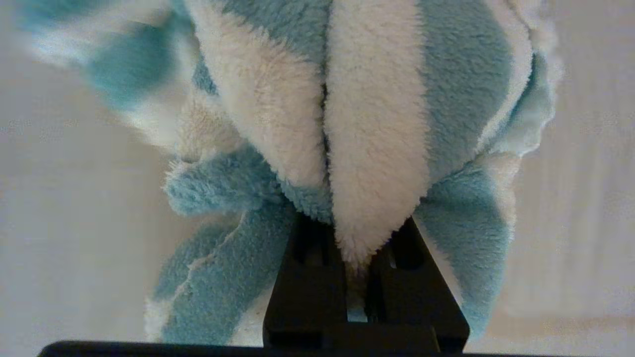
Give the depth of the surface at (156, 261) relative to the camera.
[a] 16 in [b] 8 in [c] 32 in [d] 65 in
b
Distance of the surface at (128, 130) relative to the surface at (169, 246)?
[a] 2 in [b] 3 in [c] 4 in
b
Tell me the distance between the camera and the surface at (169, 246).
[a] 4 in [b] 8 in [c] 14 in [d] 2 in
b
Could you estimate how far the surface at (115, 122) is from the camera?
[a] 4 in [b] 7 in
b
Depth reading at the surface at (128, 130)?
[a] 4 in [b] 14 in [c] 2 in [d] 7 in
d
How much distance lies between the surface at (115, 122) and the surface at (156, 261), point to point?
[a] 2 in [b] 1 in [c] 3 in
c
